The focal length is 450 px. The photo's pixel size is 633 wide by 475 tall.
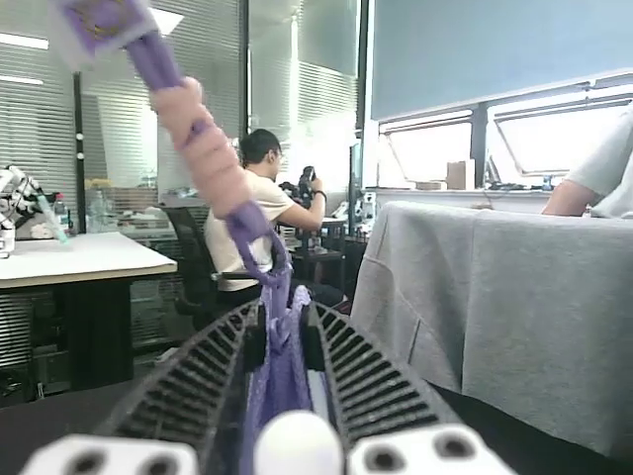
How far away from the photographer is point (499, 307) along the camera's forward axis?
0.57 m

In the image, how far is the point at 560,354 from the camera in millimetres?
509

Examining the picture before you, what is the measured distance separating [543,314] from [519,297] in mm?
33

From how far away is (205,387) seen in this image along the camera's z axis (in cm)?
9.6

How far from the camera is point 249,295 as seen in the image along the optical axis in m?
1.52

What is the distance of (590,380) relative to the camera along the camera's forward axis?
0.48m

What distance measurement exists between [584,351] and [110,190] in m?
2.17

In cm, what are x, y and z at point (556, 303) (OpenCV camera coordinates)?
(28.0, 8.1, 51.5)

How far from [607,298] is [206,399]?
1.694ft

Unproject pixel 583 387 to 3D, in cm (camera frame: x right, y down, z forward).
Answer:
(29.6, 16.9, 49.0)

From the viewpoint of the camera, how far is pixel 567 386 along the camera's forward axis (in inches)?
19.73

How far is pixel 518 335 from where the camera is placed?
54.7 centimetres

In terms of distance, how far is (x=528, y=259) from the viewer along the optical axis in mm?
543

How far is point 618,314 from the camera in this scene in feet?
1.55

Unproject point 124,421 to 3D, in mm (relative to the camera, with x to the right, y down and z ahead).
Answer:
(-34, 34, 82)

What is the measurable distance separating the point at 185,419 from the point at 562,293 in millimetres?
526

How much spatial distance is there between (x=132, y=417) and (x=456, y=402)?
55.8 cm
